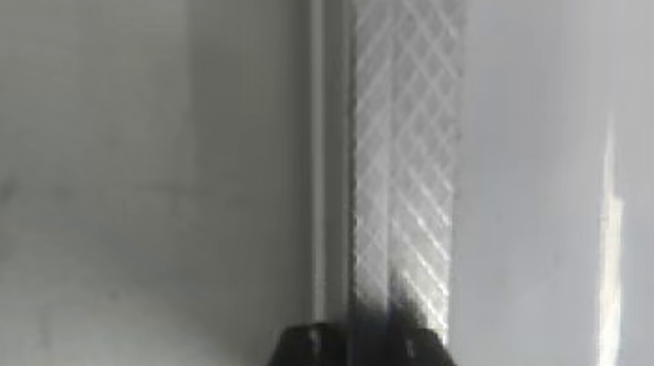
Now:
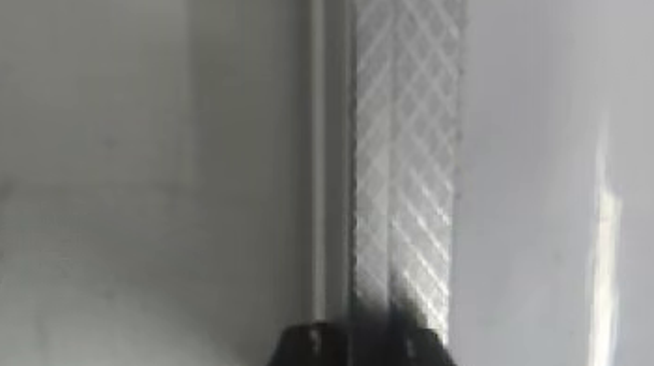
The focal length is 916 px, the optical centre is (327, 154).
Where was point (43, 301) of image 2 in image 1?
[44, 303]
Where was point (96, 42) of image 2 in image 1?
[96, 43]
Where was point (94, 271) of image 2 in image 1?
[95, 273]
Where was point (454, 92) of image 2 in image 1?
[455, 93]
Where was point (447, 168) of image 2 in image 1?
[446, 169]
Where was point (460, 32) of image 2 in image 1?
[461, 33]
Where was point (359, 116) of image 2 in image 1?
[360, 118]
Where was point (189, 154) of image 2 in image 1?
[190, 155]
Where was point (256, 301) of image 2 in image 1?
[258, 302]
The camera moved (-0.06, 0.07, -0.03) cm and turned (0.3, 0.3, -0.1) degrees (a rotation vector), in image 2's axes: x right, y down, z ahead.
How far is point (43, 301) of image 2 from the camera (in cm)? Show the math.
Same point in image 1: (44, 303)
Lens distortion: small
Corrected for the turn = (44, 303) rotated by (-0.3, -0.3, 0.1) degrees = (38, 308)
Shift in y = 308 - 301 = 7 px, too small to triangulate
Estimated depth ≈ 12.1 cm
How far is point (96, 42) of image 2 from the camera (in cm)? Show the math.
Same point in image 1: (96, 43)
Lens distortion: small
Corrected for the turn = (96, 43) rotated by (-0.3, -0.3, 0.1) degrees = (91, 47)
Shift in x = 91 - 96 = -5 px, too small to triangulate
Estimated depth ≈ 11.4 cm
